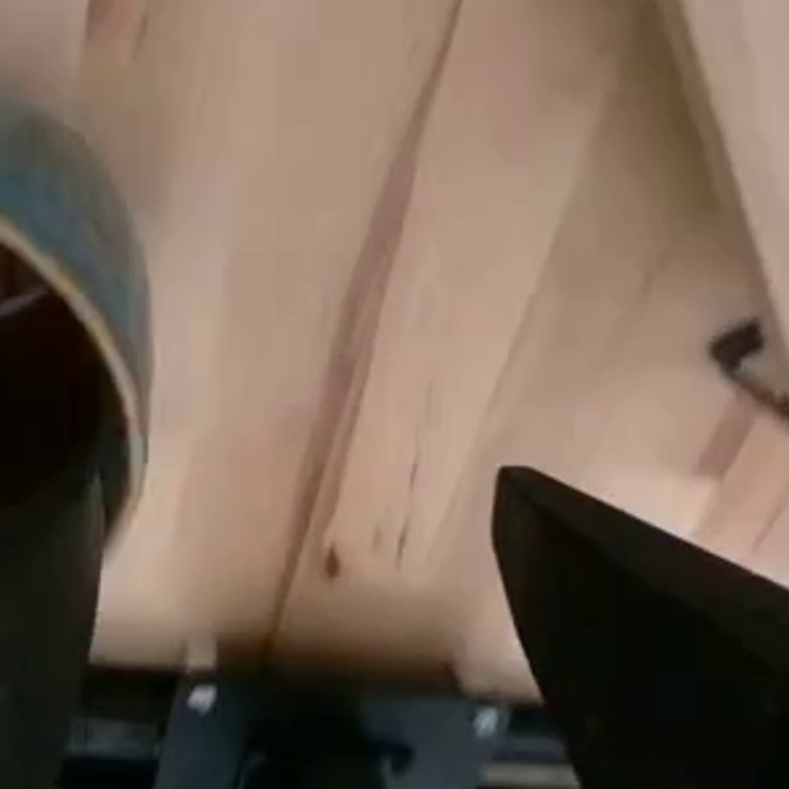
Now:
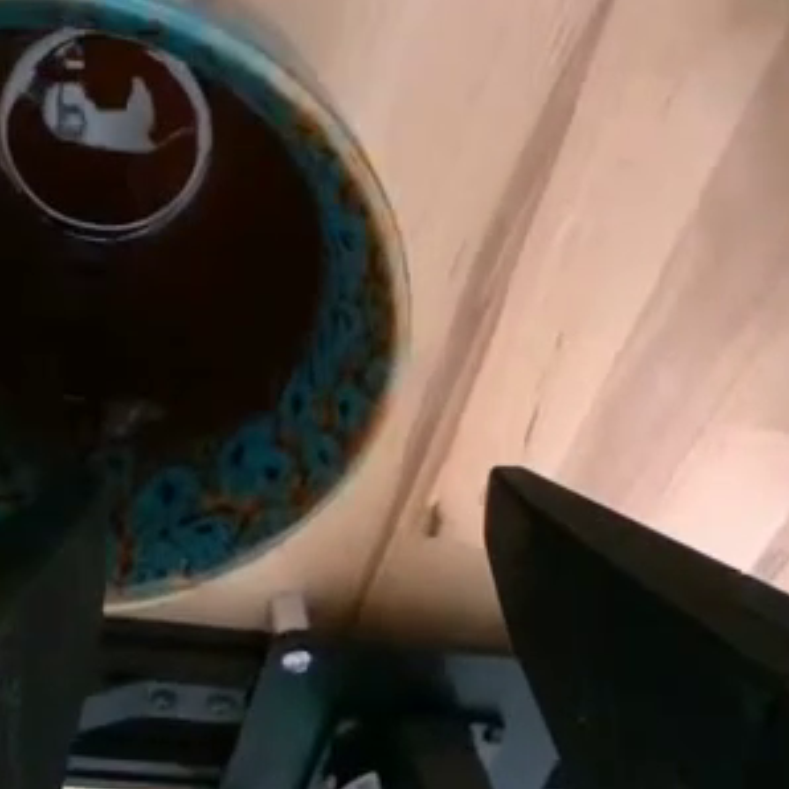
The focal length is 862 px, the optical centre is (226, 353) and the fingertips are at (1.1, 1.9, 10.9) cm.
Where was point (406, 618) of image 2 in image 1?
[313, 656]
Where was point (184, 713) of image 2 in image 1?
[100, 748]
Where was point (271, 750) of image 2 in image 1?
[193, 782]
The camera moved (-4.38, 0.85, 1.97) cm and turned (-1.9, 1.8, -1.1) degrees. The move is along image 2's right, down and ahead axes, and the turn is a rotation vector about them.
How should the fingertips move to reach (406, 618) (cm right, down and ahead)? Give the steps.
Same point in image 1: (313, 656)
Lens distortion: small
Corrected for the turn = (313, 656) rotated by (1.9, -1.8, 1.1) degrees = (279, 625)
Disparity in x = 279 − 406 = -127 px
Pixels from centre = 279 − 226 = 53 px
Depth = (focal length × move right − pixels from centre × move ahead) ÷ disparity = (862 × (-4.38) − 53 × 1.97) ÷ (-127) = (-3775.56 − 104.41) ÷ (-127) = -3879.97 ÷ (-127) = 30.6 cm
Right of the camera = (x − centre x) × depth ÷ focal length = (406 − 226) × 30.6 ÷ 862 = 6.4 cm
Down from the camera = (y − centre y) × depth ÷ focal length = (618 − 353) × 30.6 ÷ 862 = 9.4 cm
Offset = (right, down, depth) − fingertips = (6.4, 9.4, 30.6) − (1.1, 1.9, 10.9) = (5.3, 7.5, 19.7) cm
Between the fingers? no
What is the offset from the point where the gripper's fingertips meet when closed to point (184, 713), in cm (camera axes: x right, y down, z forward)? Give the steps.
Same point in image 1: (100, 748)
Lens distortion: small
Corrected for the turn = (100, 748) rotated by (1.9, -1.8, 1.1) degrees = (67, 713)
Disparity in x = 67 − 184 = -117 px
Pixels from centre = 67 − 226 = -159 px
Depth = (focal length × move right − pixels from centre × move ahead) ÷ disparity = (862 × (-4.38) − (-159) × 1.97) ÷ (-117) = (-3775.56 − (-313.23)) ÷ (-117) = -3462.33 ÷ (-117) = 29.6 cm
Right of the camera = (x − centre x) × depth ÷ focal length = (184 − 226) × 29.6 ÷ 862 = -1.4 cm
Down from the camera = (y − centre y) × depth ÷ focal length = (713 − 353) × 29.6 ÷ 862 = 12.4 cm
Offset = (right, down, depth) − fingertips = (-1.4, 12.4, 29.6) − (1.1, 1.9, 10.9) = (-2.5, 10.5, 18.7) cm
Between the fingers? no
